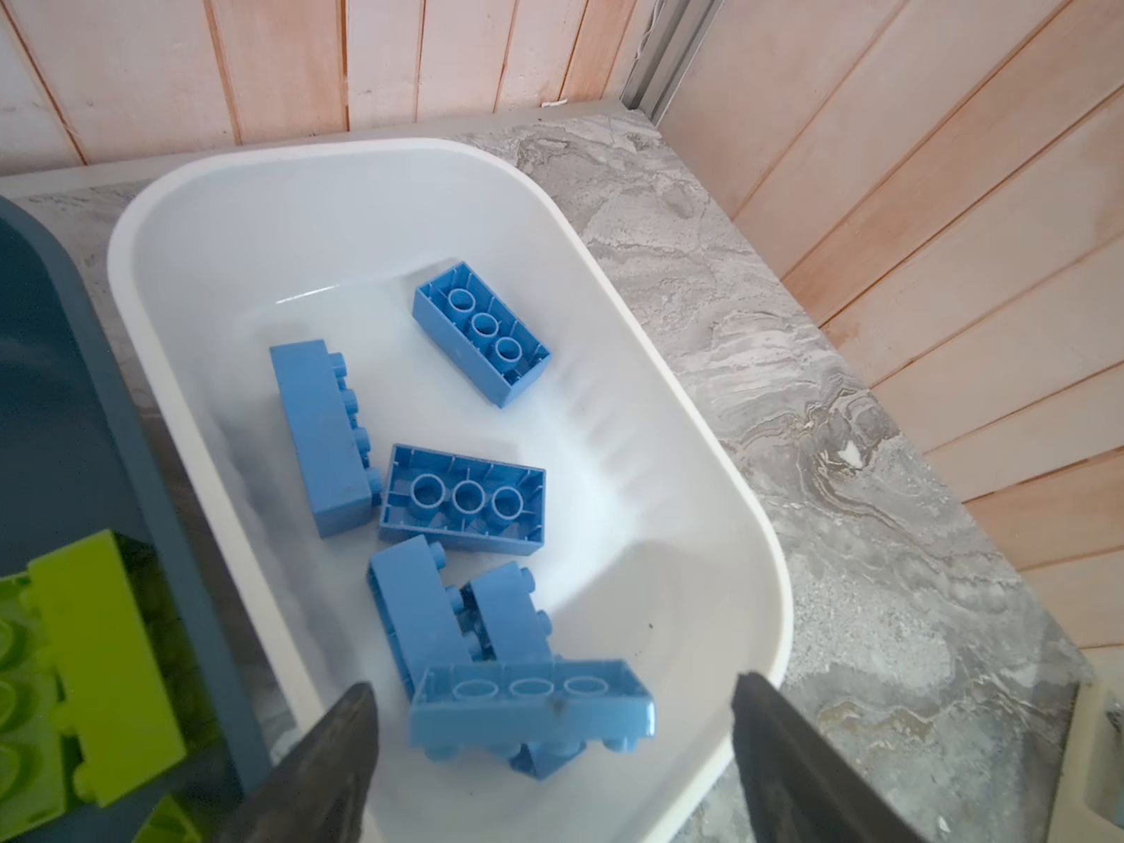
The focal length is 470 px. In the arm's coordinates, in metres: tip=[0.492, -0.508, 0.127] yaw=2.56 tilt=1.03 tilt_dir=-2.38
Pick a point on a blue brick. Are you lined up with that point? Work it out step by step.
Blue brick: pixel (464, 317)
Spot straight below the gripper: (512, 703)
Error right in the image ≈ -0.020 m
Error up in the image ≈ 0.146 m
Image right, in the arm's axes = (cos(yaw), sin(yaw)) = (cos(2.56), sin(2.56)) = (-0.836, 0.549)
Image up, in the arm's axes = (-sin(yaw), cos(yaw)) = (-0.549, -0.836)
Move = error right × image right + error up × image up = -0.020 × (-0.836, 0.549) + 0.146 × (-0.549, -0.836) = (-0.063, -0.133) m
Goal = tip + move = (0.492, -0.508) + (-0.063, -0.133) = (0.429, -0.641) m
Distance to move = √((-0.063)² + (-0.133)²) = 0.147 m
Lined up (within 0.02 m)? 0.147 ≥ 0.02, so no
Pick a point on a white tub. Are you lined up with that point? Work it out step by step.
White tub: pixel (268, 247)
Spot straight below the gripper: (512, 703)
Error right in the image ≈ -0.098 m
Error up in the image ≈ 0.145 m
Image right, in the arm's axes = (cos(yaw), sin(yaw)) = (cos(2.56), sin(2.56)) = (-0.836, 0.549)
Image up, in the arm's axes = (-sin(yaw), cos(yaw)) = (-0.549, -0.836)
Move = error right × image right + error up × image up = -0.098 × (-0.836, 0.549) + 0.145 × (-0.549, -0.836) = (0.002, -0.175) m
Goal = tip + move = (0.492, -0.508) + (0.002, -0.175) = (0.494, -0.683) m
Distance to move = √(0.002² + (-0.175)²) = 0.175 m
Lined up (within 0.02 m)? 0.175 ≥ 0.02, so no
